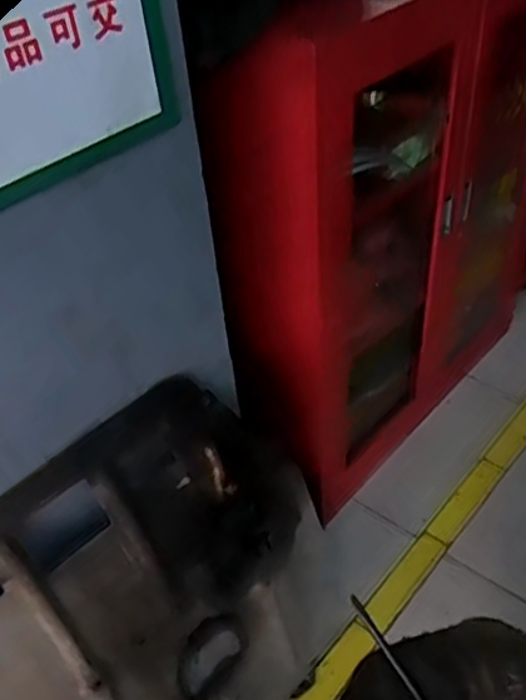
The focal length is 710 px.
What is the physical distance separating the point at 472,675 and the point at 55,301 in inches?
27.61

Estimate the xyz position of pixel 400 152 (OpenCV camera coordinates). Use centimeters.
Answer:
(26.6, -38.2, 138.0)

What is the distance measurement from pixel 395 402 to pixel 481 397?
282 millimetres

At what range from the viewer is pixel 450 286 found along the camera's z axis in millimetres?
1708

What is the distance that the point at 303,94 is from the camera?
1.055 metres

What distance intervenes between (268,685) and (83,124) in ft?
3.466

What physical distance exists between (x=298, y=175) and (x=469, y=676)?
0.983m

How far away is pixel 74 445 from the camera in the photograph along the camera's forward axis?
36.93 inches

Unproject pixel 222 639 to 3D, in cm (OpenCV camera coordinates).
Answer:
(-7.0, 49.3, 119.0)

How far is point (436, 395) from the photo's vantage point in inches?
82.97

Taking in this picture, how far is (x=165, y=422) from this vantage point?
1.039m

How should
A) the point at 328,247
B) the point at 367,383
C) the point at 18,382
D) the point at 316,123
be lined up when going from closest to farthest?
the point at 18,382
the point at 316,123
the point at 328,247
the point at 367,383

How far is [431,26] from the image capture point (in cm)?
131.5

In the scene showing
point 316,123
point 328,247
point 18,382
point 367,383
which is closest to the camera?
point 18,382

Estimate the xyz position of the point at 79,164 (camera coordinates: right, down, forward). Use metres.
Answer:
(-0.198, -0.200, 0.802)

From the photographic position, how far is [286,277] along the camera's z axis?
4.182 ft

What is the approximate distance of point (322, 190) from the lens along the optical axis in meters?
1.151

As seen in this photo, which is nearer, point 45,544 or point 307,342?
point 45,544

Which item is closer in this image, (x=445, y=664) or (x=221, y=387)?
(x=445, y=664)

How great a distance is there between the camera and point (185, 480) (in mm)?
1073

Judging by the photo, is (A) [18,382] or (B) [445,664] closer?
(B) [445,664]

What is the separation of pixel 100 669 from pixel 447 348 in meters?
1.218

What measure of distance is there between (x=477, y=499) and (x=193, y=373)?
104.5 cm
